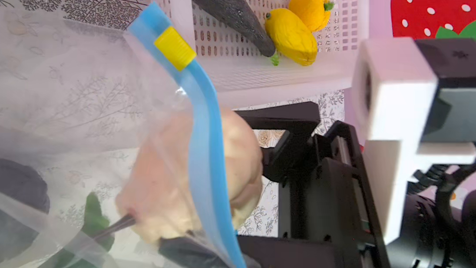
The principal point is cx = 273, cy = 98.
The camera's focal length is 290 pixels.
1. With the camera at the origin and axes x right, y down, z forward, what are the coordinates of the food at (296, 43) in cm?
[4.8, -9.2, 41.0]
